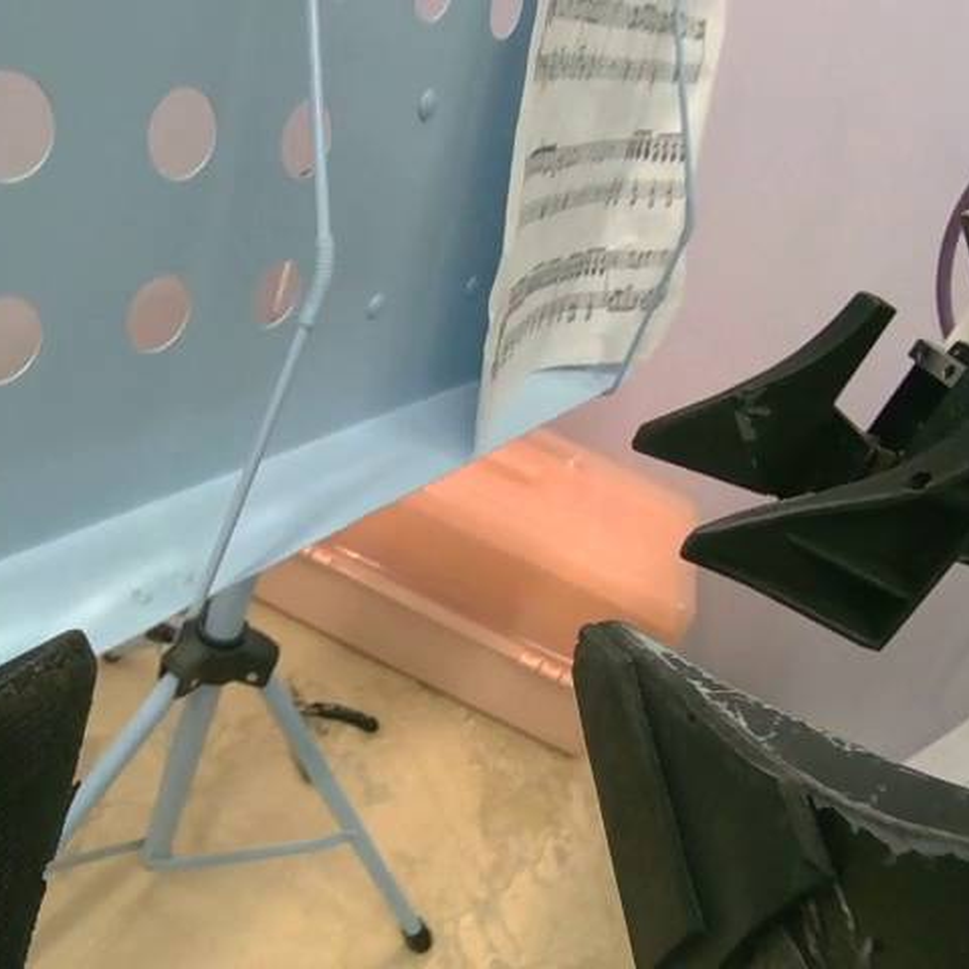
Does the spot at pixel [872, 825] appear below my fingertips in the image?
Yes
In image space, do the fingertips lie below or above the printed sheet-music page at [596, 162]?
Below
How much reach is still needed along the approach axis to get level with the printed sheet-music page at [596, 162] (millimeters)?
275 mm
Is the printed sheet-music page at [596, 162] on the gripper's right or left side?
Right
